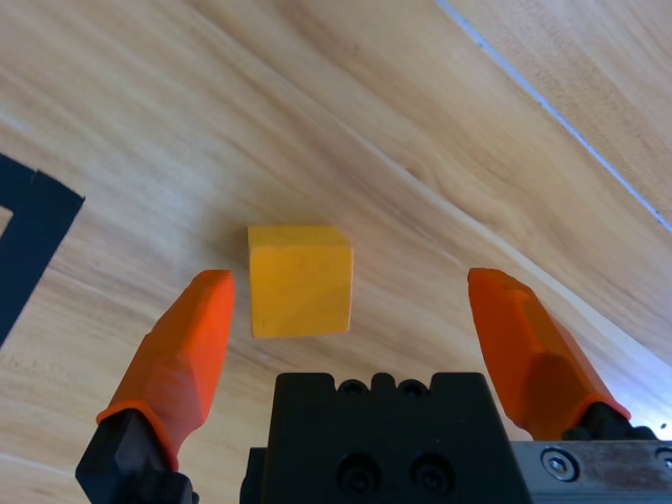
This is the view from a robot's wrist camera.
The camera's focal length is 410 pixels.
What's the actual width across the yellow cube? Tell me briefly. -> Measured across, the yellow cube comes to 40 mm.
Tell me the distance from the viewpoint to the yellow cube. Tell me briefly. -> The estimated depth of the yellow cube from the camera is 160 mm.
